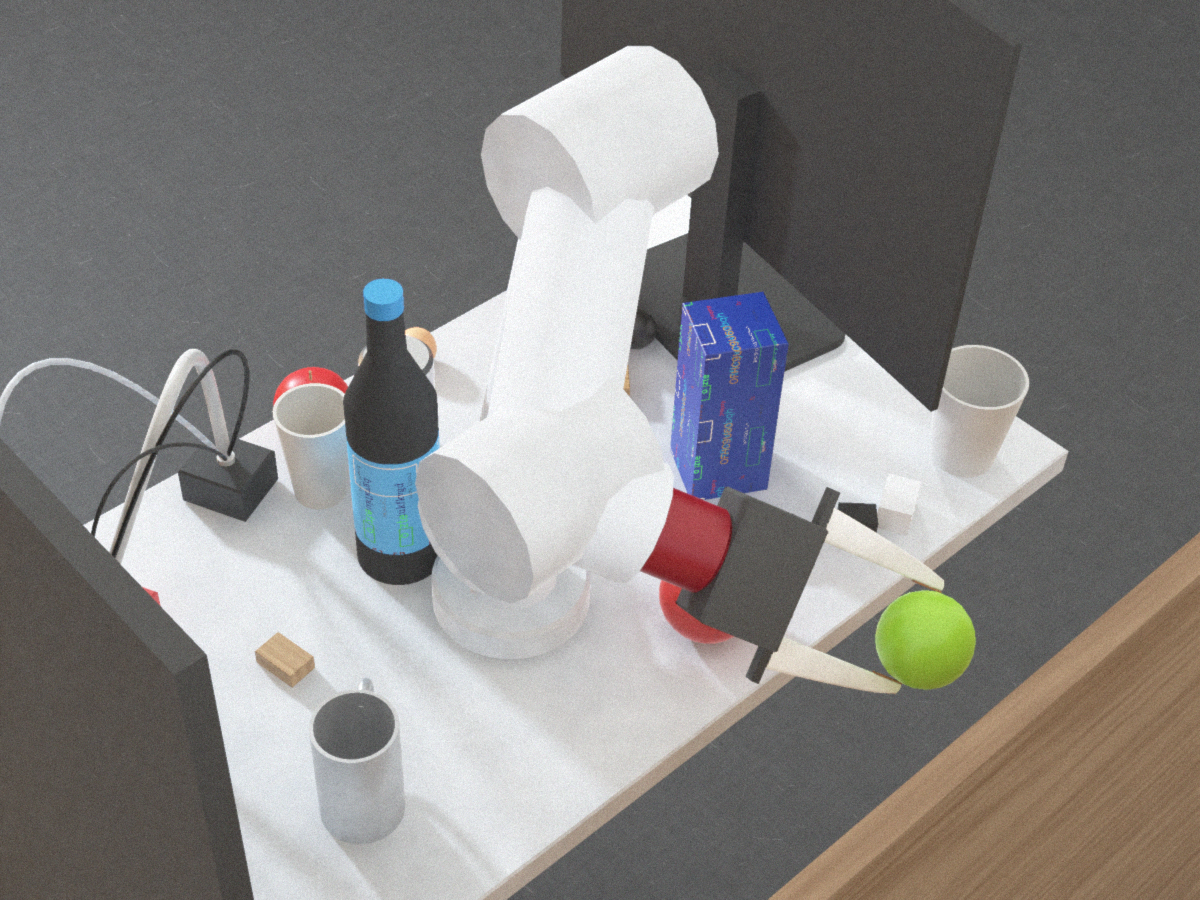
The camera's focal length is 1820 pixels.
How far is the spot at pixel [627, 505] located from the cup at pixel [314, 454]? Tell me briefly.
Just about 56 cm.
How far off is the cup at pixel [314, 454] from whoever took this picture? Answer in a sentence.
The depth is 158 cm.
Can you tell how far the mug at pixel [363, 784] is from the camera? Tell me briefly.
Roughly 134 cm.
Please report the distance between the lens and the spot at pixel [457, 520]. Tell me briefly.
108 cm from the camera.
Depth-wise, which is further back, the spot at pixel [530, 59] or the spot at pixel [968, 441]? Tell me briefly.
Farther: the spot at pixel [530, 59]
